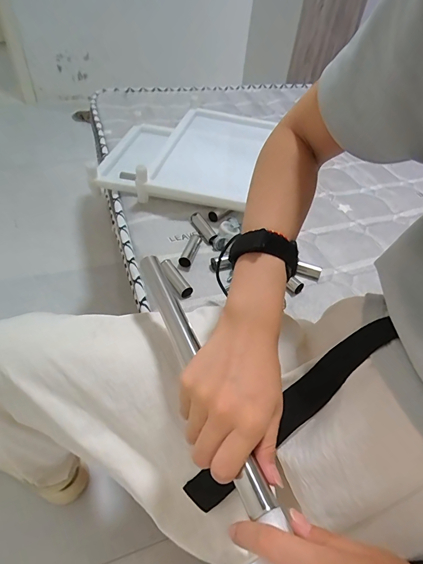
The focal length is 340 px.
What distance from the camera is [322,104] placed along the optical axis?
0.290 metres

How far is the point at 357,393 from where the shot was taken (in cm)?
27.0

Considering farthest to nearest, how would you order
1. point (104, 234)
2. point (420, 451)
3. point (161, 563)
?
point (104, 234), point (161, 563), point (420, 451)

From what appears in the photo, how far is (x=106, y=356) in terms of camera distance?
0.350 m

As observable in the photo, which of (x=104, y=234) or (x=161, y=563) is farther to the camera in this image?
(x=104, y=234)

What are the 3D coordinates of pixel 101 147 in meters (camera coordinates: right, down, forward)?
(-0.291, -0.356, 0.904)

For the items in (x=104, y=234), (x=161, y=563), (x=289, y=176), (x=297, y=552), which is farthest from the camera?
(x=104, y=234)

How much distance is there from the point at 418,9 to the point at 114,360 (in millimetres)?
362

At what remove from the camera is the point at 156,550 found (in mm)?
640

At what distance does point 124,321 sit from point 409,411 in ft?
0.940

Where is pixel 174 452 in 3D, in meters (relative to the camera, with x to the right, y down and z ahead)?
(-0.036, 0.169, 0.337)

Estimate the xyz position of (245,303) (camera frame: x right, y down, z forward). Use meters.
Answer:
(0.028, 0.017, 0.281)

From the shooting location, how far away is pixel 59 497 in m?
0.655

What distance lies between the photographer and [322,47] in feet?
6.959

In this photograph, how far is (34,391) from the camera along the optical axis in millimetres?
350

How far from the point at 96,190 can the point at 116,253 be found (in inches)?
18.67

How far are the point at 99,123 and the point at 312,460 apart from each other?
1.024 m

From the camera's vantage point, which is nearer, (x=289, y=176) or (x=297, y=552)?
(x=297, y=552)

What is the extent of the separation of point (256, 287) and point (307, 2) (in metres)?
2.276

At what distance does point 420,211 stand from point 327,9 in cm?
182.9

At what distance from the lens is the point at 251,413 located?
23.6 cm

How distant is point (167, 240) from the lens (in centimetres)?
64.6

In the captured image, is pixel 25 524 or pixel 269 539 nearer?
pixel 269 539
